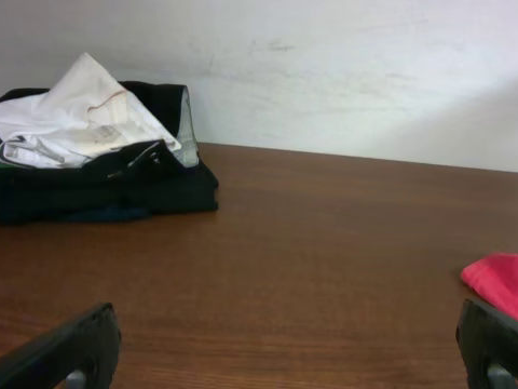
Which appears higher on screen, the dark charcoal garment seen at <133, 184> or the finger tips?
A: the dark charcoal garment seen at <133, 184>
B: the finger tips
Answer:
A
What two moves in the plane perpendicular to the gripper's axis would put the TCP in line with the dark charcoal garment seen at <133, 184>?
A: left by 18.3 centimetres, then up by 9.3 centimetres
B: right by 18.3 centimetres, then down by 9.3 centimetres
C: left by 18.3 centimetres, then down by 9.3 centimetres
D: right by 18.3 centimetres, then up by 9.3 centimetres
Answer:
C
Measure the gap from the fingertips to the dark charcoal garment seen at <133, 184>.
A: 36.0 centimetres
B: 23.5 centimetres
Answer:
A
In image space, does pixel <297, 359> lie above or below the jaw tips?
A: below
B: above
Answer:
A
